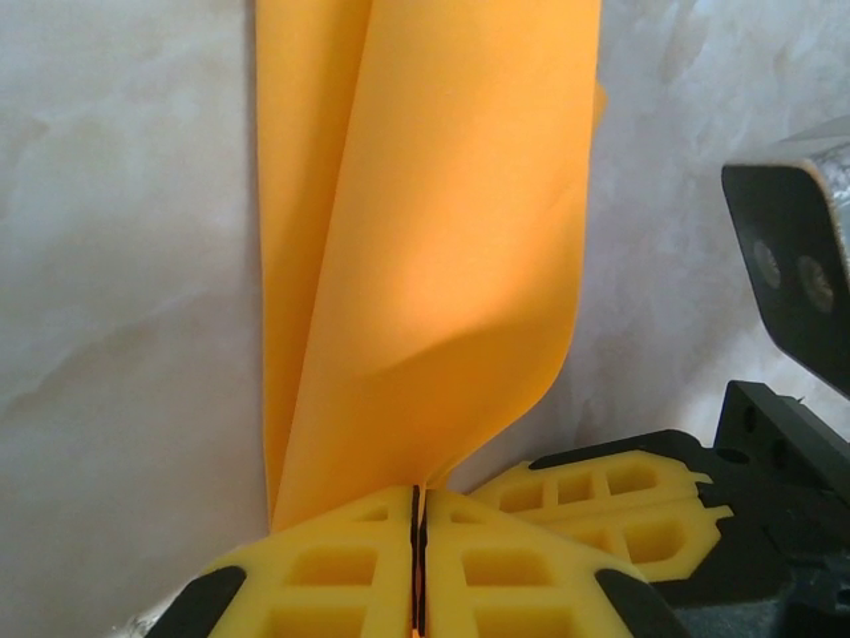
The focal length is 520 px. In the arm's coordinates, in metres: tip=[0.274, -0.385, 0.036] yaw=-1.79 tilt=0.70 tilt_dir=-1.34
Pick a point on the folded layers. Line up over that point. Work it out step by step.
Folded layers: pixel (438, 239)
Where the gripper would land: (363, 474)
Offset right in the picture ≈ -0.002 m
Offset up in the picture ≈ 0.049 m
Picture right, in the arm's axes = (cos(yaw), sin(yaw)) = (cos(-1.79), sin(-1.79)) = (-0.217, -0.976)
Picture up, in the arm's axes = (-sin(yaw), cos(yaw)) = (0.976, -0.217)
Move = offset right × picture right + offset up × picture up = -0.002 × (-0.217, -0.976) + 0.049 × (0.976, -0.217) = (0.048, -0.009) m
Target = tip + move = (0.274, -0.385) + (0.048, -0.009) = (0.322, -0.394) m
Distance to move = √(0.048² + (-0.009)²) = 0.049 m
Lined up already (within 0.02 m)? 0.049 ≥ 0.02, so no
